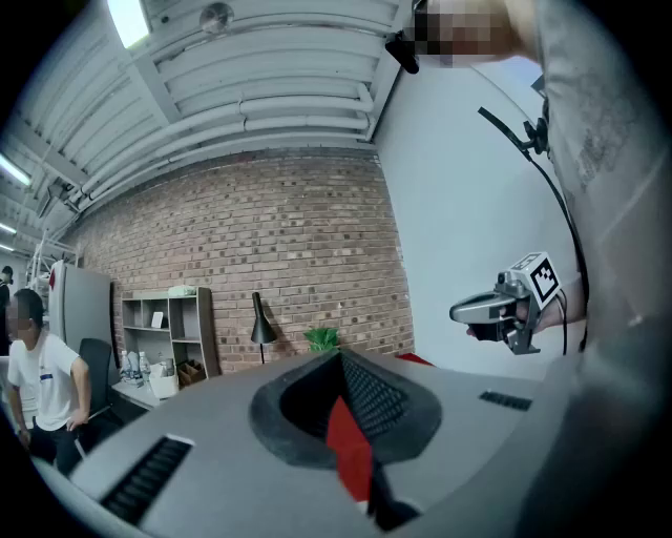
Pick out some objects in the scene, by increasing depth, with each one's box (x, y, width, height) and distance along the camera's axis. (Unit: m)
- black lamp: [251, 292, 26, 72], 0.740 m
- green plant: [304, 328, 34, 23], 0.860 m

